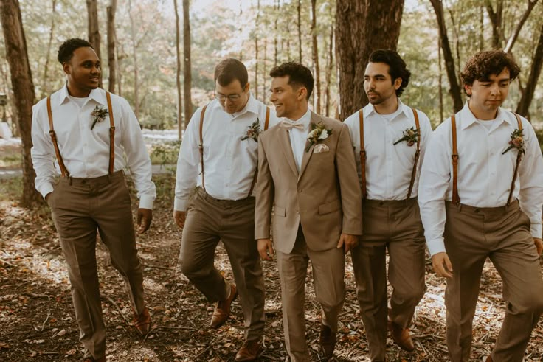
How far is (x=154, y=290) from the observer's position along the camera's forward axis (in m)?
5.17

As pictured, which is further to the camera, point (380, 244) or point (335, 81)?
point (335, 81)

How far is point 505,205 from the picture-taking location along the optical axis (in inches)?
114

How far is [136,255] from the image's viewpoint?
3900mm

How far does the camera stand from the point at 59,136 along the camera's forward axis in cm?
346

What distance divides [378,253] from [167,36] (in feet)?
161

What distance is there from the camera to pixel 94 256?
3.63 metres

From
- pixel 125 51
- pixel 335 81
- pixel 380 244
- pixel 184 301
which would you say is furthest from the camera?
pixel 125 51

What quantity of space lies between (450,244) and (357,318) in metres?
1.62

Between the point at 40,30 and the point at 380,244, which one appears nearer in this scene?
the point at 380,244

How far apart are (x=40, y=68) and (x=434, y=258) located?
103 ft

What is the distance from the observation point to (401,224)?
3.22 m

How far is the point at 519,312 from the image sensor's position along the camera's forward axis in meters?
2.74

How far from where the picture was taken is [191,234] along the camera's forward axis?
12.2ft

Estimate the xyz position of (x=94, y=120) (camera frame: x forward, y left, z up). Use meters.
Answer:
(3.49, 1.46, 0.50)

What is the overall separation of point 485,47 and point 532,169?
1602 cm

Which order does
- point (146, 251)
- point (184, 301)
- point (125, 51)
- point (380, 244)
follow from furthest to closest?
point (125, 51)
point (146, 251)
point (184, 301)
point (380, 244)

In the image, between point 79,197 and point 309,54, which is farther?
point 309,54

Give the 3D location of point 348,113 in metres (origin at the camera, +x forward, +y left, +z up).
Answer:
(5.19, -0.95, 0.83)

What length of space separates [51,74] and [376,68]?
1156 inches

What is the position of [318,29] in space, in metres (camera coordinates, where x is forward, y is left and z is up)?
(14.60, -1.62, 5.26)

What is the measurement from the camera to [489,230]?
288 centimetres

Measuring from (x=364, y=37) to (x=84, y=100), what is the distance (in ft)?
10.4
